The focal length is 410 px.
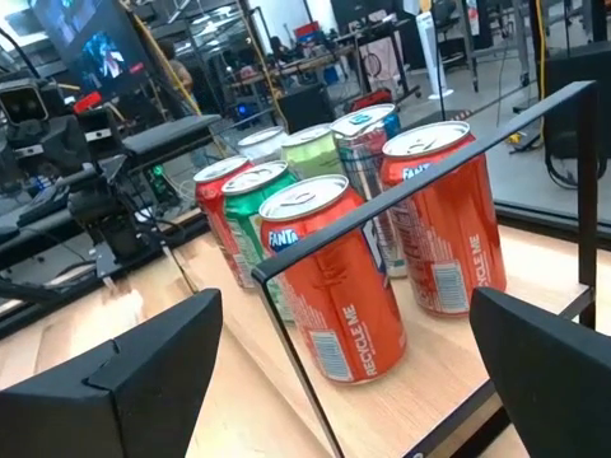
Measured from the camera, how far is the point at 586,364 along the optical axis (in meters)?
0.066

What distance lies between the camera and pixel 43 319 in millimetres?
661

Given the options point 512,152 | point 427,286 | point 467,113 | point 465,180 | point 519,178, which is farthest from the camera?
point 467,113

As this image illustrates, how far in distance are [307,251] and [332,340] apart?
4.33 inches

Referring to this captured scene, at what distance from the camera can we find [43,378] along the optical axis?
0.204 ft

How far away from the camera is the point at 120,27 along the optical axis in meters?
1.036

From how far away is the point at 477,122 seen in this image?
10.904 ft

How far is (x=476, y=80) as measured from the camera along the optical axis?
4248mm

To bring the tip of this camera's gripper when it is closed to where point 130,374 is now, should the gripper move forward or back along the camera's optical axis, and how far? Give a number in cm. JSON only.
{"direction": "back", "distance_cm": 4.5}

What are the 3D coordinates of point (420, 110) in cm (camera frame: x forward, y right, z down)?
(421.7, 119.0, -122.5)

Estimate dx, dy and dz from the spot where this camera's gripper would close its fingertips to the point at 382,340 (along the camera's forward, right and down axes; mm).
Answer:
(137, 34, 48)

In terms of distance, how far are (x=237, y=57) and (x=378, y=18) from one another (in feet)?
5.643

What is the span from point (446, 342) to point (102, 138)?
49.9cm

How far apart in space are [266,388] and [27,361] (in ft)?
1.301

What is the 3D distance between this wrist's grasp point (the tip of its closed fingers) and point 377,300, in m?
0.134

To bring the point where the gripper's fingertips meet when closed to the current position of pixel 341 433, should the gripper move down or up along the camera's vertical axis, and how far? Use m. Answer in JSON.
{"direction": "down", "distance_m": 0.097}

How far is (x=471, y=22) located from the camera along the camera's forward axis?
4.605 metres

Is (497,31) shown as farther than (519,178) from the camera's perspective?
Yes

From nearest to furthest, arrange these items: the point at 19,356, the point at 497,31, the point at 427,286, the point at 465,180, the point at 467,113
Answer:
the point at 465,180, the point at 427,286, the point at 19,356, the point at 467,113, the point at 497,31

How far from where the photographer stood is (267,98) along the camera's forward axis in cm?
508.7

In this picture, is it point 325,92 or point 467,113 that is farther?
point 325,92

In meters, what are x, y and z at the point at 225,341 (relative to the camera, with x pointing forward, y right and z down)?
(0.434, -0.083, 0.119)

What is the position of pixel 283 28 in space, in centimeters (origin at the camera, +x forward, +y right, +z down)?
(494.1, -26.3, -240.3)

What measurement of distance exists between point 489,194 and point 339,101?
195.70 inches

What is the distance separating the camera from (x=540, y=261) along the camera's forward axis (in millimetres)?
317

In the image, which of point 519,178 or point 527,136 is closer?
point 519,178

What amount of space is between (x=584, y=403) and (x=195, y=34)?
533.2 centimetres
